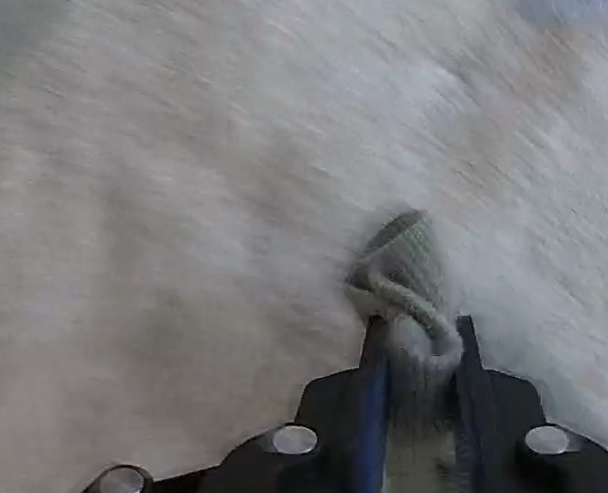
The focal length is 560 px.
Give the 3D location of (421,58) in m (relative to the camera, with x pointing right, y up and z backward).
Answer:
(0.051, 0.084, -0.236)

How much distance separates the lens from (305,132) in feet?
0.770

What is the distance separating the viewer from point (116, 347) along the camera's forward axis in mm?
227

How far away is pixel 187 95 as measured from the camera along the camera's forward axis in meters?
0.245

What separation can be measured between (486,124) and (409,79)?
0.040 m

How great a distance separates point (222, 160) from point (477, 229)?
0.110m

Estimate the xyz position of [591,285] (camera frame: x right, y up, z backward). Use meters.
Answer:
(0.115, -0.018, -0.205)

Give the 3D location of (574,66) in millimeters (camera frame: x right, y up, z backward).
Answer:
(122, 82, -226)

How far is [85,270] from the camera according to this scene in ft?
0.773

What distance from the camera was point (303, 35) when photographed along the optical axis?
0.804 feet

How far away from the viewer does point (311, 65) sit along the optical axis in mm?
241

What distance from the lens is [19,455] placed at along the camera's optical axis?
22.2cm

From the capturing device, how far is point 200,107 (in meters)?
0.243

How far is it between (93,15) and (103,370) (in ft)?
0.573

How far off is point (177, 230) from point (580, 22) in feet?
0.688

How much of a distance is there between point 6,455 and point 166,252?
0.416ft

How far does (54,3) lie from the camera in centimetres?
26.9

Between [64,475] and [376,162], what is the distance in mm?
195
